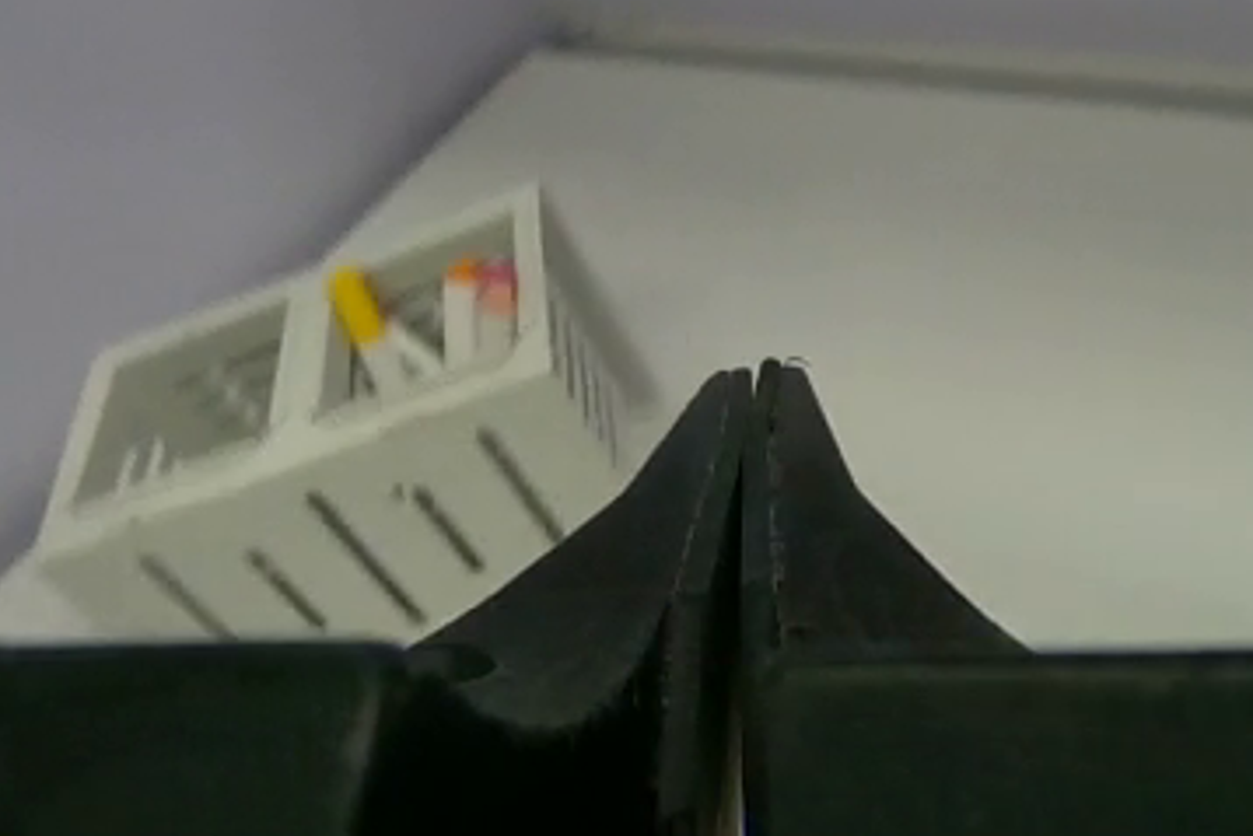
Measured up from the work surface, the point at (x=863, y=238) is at 0.0 cm.
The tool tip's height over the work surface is 29.0 cm.
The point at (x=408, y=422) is 11.5 cm above the work surface.
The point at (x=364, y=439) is 11.4 cm above the work surface.
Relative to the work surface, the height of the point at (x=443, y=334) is 9.7 cm.
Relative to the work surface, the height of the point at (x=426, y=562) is 5.1 cm.
